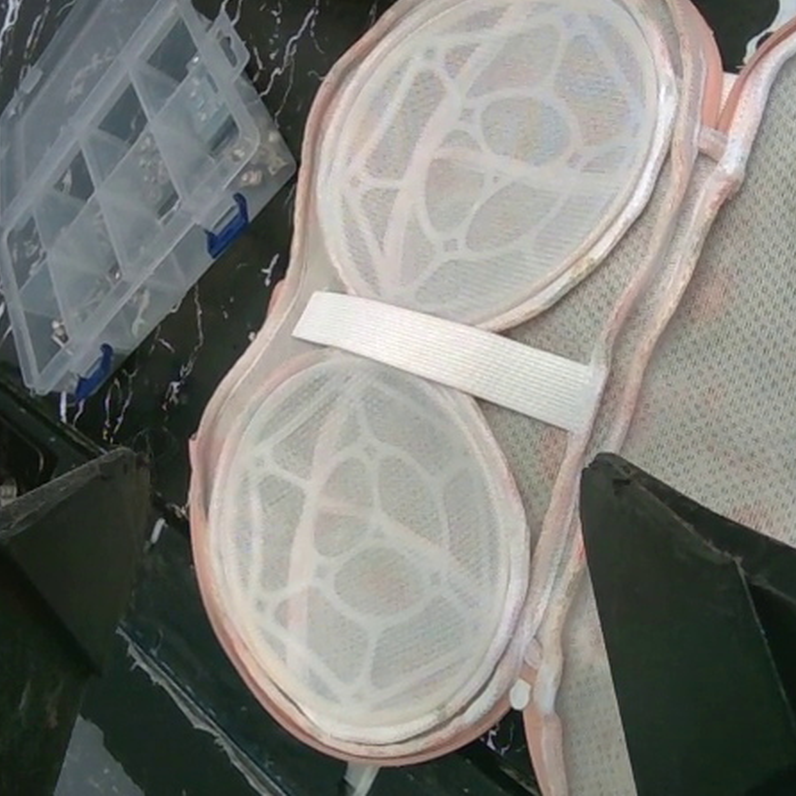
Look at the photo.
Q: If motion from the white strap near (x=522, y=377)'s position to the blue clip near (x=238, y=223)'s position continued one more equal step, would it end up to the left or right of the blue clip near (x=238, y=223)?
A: left
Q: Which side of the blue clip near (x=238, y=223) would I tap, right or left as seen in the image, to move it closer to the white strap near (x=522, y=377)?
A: left
